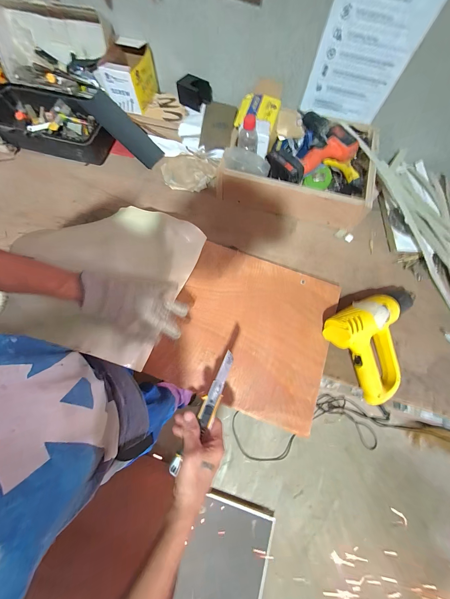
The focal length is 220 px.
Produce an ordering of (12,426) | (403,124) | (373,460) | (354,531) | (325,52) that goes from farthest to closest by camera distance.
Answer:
(373,460) > (354,531) > (403,124) > (325,52) > (12,426)

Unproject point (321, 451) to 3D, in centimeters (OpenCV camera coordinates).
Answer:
(46.1, 72.8, 104.6)

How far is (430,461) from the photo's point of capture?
3.412 ft

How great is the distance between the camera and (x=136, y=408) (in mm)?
514

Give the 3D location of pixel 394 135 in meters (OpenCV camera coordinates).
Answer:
(0.480, -0.465, 0.620)

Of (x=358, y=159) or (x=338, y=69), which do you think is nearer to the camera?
(x=338, y=69)

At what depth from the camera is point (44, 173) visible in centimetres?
68.0

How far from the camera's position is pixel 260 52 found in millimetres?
562

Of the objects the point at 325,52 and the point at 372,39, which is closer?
the point at 372,39

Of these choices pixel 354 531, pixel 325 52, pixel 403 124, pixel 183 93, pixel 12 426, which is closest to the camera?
pixel 12 426

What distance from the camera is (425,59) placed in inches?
18.87

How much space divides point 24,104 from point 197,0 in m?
0.629

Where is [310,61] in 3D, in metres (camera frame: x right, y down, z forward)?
(0.212, -0.594, 0.544)

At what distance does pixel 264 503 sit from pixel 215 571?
1.029 ft

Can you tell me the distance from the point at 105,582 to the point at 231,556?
760 millimetres

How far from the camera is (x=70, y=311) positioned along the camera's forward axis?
1.415 ft

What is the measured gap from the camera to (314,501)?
3.254 feet

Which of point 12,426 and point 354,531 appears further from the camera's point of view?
point 354,531

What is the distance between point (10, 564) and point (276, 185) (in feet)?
2.329

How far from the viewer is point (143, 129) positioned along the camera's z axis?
693mm

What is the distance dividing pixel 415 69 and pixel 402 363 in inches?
26.55

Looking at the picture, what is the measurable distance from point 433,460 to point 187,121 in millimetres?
1749

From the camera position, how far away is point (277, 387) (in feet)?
1.566
